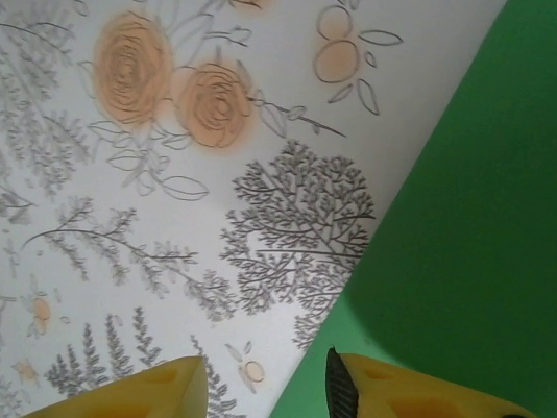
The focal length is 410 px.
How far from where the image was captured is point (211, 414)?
0.151 m

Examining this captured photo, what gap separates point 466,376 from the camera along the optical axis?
103mm

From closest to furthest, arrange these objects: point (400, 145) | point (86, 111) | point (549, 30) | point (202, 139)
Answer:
1. point (549, 30)
2. point (400, 145)
3. point (202, 139)
4. point (86, 111)

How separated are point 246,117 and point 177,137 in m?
0.029

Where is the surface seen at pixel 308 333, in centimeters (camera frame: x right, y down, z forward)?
(0.9, 3.9, 12.7)

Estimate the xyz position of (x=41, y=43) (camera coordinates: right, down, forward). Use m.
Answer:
(-0.102, -0.071, 0.171)

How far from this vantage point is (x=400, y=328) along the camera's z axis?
110 mm

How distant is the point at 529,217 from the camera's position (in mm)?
92

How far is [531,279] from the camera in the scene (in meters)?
0.094

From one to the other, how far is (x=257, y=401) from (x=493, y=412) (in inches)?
3.66

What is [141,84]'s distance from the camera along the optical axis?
0.146 m

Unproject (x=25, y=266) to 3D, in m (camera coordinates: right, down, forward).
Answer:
(-0.128, 0.029, 0.200)

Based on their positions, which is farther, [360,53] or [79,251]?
[79,251]

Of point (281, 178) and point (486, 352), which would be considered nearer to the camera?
point (486, 352)

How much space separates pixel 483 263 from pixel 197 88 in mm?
99

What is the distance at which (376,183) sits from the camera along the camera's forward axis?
111 millimetres

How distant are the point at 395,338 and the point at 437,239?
0.030m

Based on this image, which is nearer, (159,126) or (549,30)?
(549,30)

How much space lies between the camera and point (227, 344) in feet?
0.468

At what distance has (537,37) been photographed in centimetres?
8.7

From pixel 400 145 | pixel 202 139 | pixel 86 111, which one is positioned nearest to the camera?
pixel 400 145

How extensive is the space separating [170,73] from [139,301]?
89mm

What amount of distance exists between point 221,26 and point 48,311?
160 millimetres
